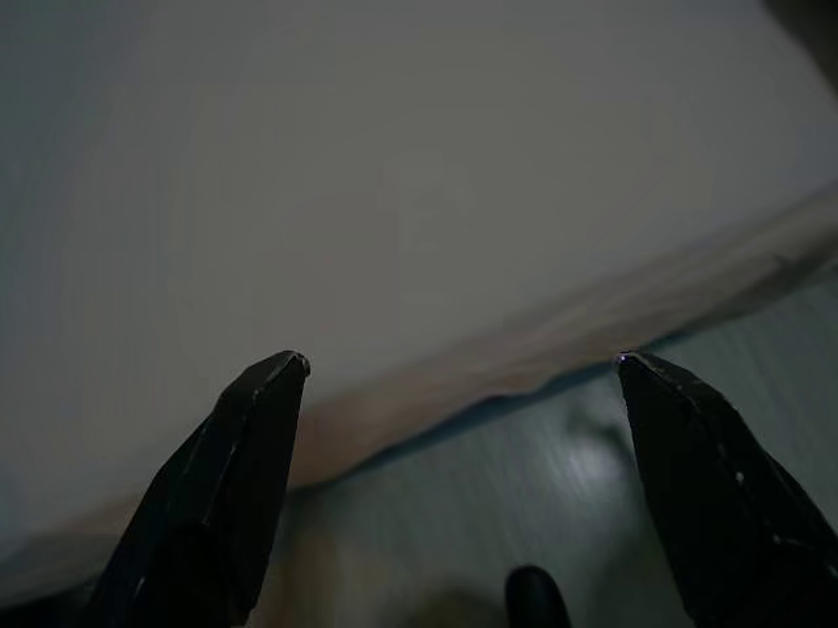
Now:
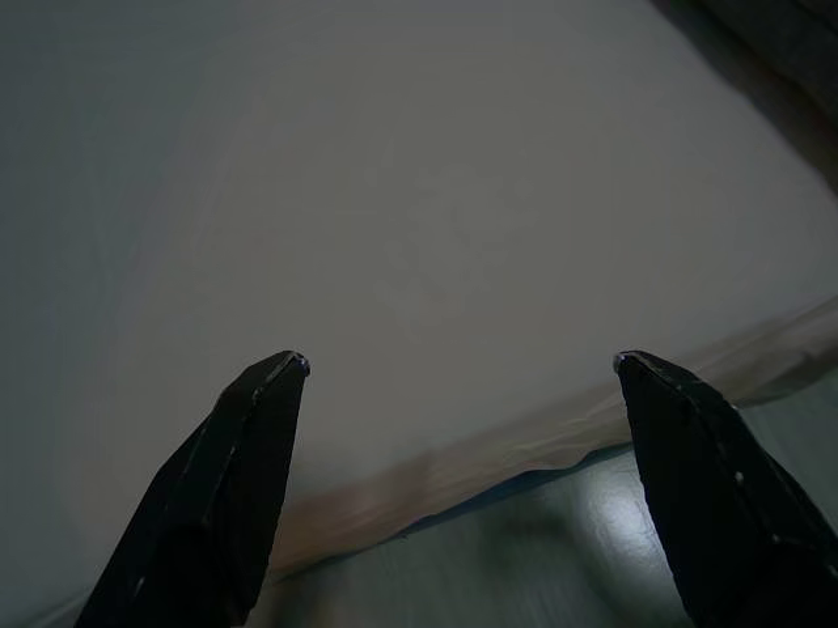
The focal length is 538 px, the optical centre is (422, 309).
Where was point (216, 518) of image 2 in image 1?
on the gripper
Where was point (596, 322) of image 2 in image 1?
[562, 237]
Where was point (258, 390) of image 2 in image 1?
on the gripper
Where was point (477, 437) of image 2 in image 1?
[440, 365]
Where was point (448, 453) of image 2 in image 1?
[411, 383]
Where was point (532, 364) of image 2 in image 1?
[495, 284]
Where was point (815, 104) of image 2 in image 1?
out of view
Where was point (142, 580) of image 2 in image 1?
on the gripper
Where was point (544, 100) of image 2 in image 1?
out of view
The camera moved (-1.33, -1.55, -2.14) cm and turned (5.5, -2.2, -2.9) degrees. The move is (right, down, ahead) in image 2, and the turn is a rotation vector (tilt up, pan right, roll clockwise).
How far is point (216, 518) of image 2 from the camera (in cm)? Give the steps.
Match in image 1: it moves with the camera, so can't triangulate
Depth ≈ 6.9 cm
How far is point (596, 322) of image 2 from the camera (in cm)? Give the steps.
Match in image 1: (562, 237)
Lens distortion: small
Corrected for the turn = (562, 237) rotated by (-5.5, 2.2, 2.9) degrees = (585, 296)
Shift in y = 296 − 322 = -26 px
Pixels from centre = 296 − 309 = -13 px
Depth = (focal length × move down − pixels from centre × move ahead) ÷ shift = (538 × (-1.55) − (-13) × (-2.14)) ÷ (-26) = (-833.9 − 27.82) ÷ (-26) = -861.72 ÷ (-26) = 33.1 cm
